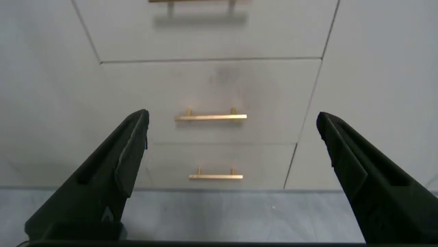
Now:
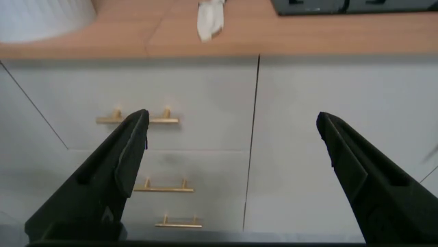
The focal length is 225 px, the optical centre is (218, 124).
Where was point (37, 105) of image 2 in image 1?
out of view
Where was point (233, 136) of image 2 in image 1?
[301, 42]
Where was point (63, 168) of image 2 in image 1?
[92, 97]
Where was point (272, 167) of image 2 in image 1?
[334, 94]
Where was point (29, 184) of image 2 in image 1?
[49, 124]
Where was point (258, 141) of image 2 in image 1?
[328, 51]
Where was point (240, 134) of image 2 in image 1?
[310, 40]
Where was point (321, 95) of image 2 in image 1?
out of view
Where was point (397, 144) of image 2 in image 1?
out of view
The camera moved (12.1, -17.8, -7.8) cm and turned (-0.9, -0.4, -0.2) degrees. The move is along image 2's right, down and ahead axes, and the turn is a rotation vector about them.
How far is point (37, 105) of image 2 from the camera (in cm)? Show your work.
Same point in image 1: out of view, so can't triangulate
Depth ≈ 40.3 cm
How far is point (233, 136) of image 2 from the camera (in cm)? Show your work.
Same point in image 1: (301, 42)
Lens distortion: small
Without the rotation = (301, 42) rotated by (0.9, 0.4, 0.2) degrees = (304, 38)
Parallax in y = 38 - 136 = -98 px
Pixels from centre = 38 - 124 = -86 px
Depth = (focal length · move down - pixels from centre · move ahead) / parallax = (225 · (-17.8) - (-86) · (-7.8)) / (-98) = (-4005 - 670.8) / (-98) = -4675.8 / (-98) = 47.7 cm
